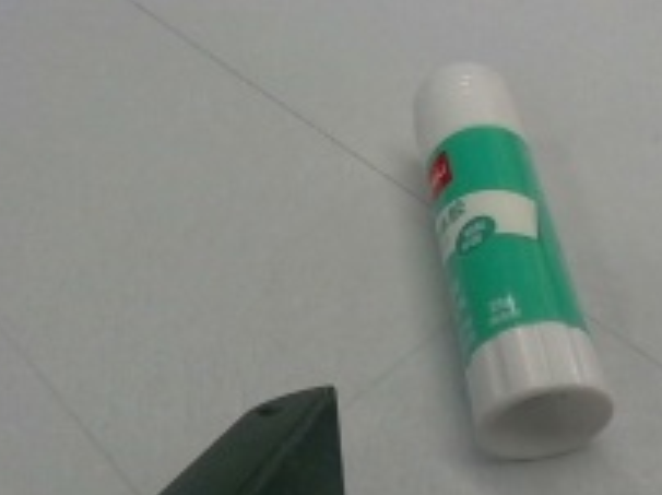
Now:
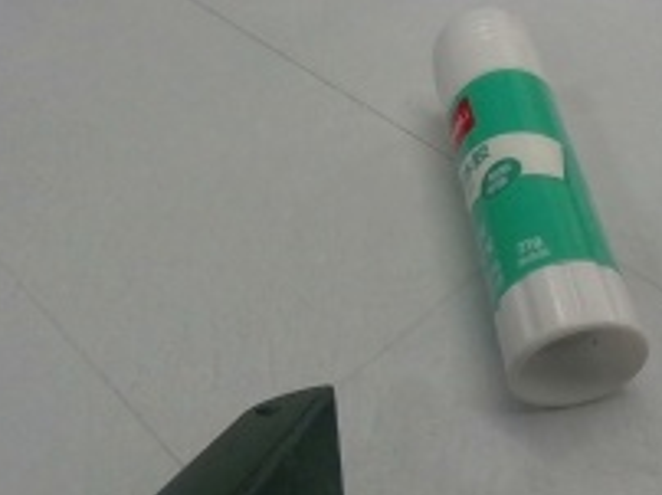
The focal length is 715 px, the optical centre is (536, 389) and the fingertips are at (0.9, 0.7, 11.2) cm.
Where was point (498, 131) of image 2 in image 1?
[474, 187]
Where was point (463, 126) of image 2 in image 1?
[441, 179]
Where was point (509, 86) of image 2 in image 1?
[486, 143]
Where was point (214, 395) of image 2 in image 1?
[186, 437]
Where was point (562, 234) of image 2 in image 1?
[533, 294]
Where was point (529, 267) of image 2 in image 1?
[500, 326]
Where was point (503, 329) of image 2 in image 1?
[473, 384]
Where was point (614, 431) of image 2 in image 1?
[578, 485]
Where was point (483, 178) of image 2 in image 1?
[458, 234]
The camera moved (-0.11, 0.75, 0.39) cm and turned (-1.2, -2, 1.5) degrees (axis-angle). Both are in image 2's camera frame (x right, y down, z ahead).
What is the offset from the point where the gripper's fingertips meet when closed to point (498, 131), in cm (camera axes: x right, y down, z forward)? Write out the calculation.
Match in image 1: (474, 187)
Lens distortion: small
Without the rotation = (474, 187) rotated by (1.2, 2, -1.5) degrees = (493, 173)
Shift in y = 173 − 131 = 42 px
Pixels from centre = 173 − 389 = -216 px
Depth = (focal length × move down − pixels from centre × move ahead) ÷ shift = (715 × 0.75 − (-216) × 0.39) ÷ 42 = (536.25 − (-84.24)) ÷ 42 = 620.49 ÷ 42 = 14.8 cm
Right of the camera = (x − centre x) × depth ÷ focal length = (498 − 536) × 14.8 ÷ 715 = -0.8 cm
Down from the camera = (y − centre y) × depth ÷ focal length = (131 − 389) × 14.8 ÷ 715 = -5.3 cm
From the fingertips = (right, down, depth) − fingertips = (-0.8, -5.3, 14.8) − (0.9, 0.7, 11.2) = (-1.7, -6.0, 3.6) cm
Between the fingers? no
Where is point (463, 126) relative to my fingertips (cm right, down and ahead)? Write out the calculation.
Match in image 1: (441, 179)
Lens distortion: small
Without the rotation = (441, 179) rotated by (1.2, 2, -1.5) degrees = (460, 166)
Shift in y = 166 − 126 = 40 px
Pixels from centre = 166 − 389 = -223 px
Depth = (focal length × move down − pixels from centre × move ahead) ÷ shift = (715 × 0.75 − (-223) × 0.39) ÷ 40 = (536.25 − (-86.97)) ÷ 40 = 623.22 ÷ 40 = 15.6 cm
Right of the camera = (x − centre x) × depth ÷ focal length = (463 − 536) × 15.6 ÷ 715 = -1.6 cm
Down from the camera = (y − centre y) × depth ÷ focal length = (126 − 389) × 15.6 ÷ 715 = -5.7 cm
From the fingertips = (right, down, depth) − fingertips = (-1.6, -5.7, 15.6) − (0.9, 0.7, 11.2) = (-2.5, -6.4, 4.4) cm
Between the fingers? no
